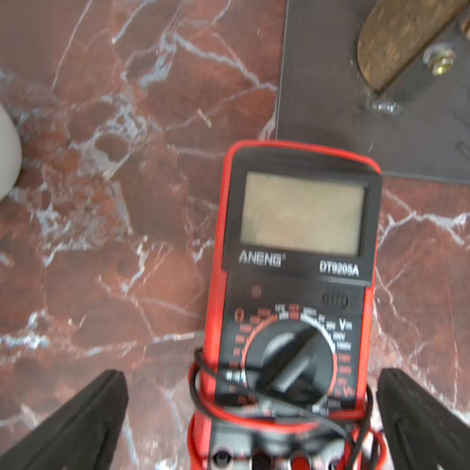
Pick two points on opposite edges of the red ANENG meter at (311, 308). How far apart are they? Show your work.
Actual size ≈ 8.3 cm
Edge pixels: (208, 304), (371, 311)
Apparent size = √((371 - 208)² + (311 - 304)²) = 163 px
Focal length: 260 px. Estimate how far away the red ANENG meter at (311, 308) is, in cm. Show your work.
Distance from the camera = focal length × actual size / apparent size = 260 × 8.3 / 163 = 13.2 cm
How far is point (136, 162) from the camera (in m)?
0.16
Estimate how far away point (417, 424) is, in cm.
7.3
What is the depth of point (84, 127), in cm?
16.1
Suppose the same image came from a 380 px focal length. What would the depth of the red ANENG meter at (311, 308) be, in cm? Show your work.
Distance from the camera = focal length × actual size / apparent size = 380 × 8.3 / 163 = 19.3 cm
